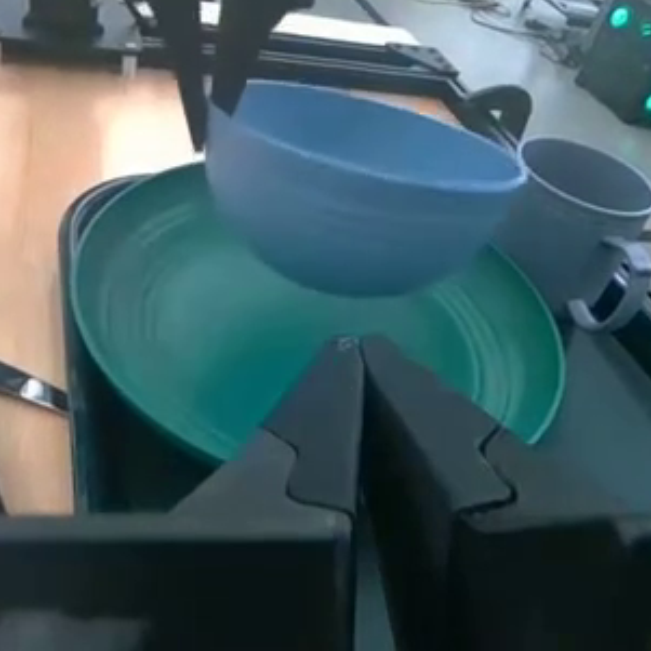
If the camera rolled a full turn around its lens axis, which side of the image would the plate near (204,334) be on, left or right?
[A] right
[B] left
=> B
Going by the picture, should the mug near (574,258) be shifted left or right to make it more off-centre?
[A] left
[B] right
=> B
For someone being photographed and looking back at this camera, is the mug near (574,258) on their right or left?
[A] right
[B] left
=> B
